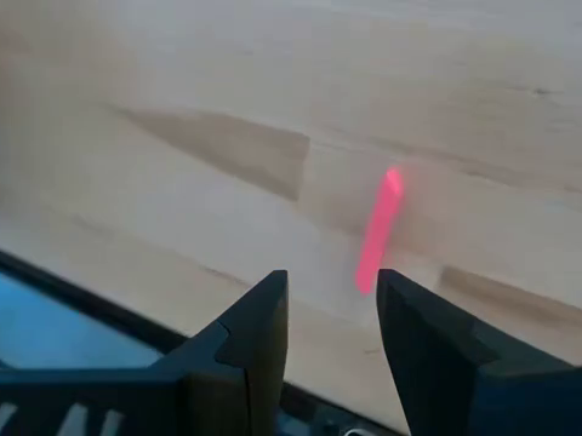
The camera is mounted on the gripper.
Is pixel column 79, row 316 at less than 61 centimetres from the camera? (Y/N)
Y
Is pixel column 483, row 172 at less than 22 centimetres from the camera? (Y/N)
Y
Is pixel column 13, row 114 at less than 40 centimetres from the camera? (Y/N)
Y
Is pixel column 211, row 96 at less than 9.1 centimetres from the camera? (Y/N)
N
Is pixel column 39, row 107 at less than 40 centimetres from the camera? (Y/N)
Y
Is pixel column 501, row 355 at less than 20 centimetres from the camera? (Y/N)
Y
